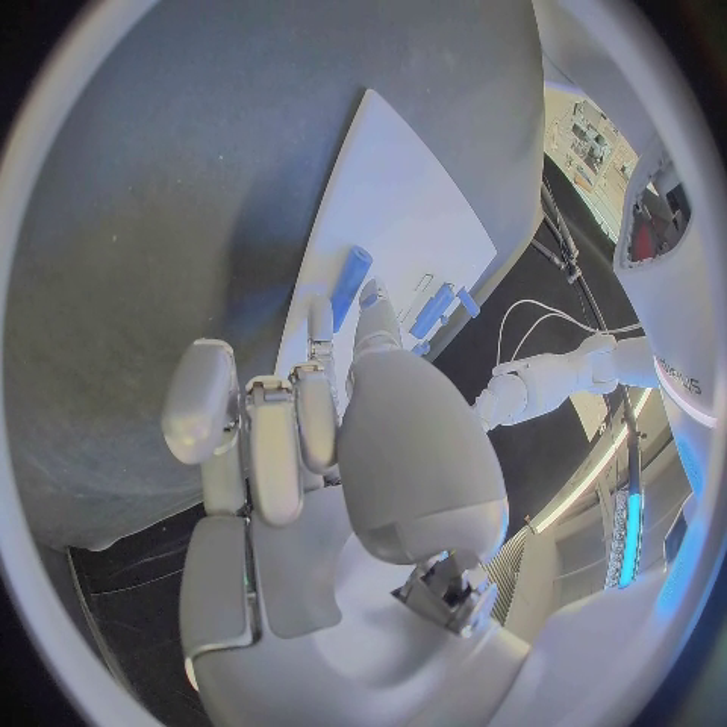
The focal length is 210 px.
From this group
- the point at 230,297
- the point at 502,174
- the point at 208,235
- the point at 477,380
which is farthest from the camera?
the point at 477,380

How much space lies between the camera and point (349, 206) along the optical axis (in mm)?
91

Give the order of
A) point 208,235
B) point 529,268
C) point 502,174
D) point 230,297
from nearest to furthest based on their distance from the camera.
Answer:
point 208,235, point 230,297, point 502,174, point 529,268

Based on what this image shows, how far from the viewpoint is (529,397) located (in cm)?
34.4

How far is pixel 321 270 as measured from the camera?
0.369 feet

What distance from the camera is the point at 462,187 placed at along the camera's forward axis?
0.127 meters

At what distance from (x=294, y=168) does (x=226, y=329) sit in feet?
0.246

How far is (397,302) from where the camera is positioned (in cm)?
18.9

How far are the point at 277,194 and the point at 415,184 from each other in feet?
0.268

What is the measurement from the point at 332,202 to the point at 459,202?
0.401 ft

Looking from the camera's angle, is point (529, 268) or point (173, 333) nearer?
point (173, 333)

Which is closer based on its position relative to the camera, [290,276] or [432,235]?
[290,276]

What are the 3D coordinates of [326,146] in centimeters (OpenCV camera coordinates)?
(-1.2, -7.2, 6.6)

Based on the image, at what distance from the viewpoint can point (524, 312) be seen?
61.9 centimetres

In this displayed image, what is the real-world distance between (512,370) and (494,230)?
26.4cm

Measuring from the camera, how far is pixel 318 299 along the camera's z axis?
4.85 inches

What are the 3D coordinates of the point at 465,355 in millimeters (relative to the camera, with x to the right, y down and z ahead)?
(477, -27, 815)

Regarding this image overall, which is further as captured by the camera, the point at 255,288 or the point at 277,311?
the point at 277,311

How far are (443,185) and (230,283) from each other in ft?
0.467

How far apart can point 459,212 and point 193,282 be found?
19.9cm

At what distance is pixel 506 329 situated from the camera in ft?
2.229

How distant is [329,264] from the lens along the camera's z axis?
0.368ft

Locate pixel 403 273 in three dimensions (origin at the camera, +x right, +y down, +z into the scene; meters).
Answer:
(0.041, -0.062, 0.167)
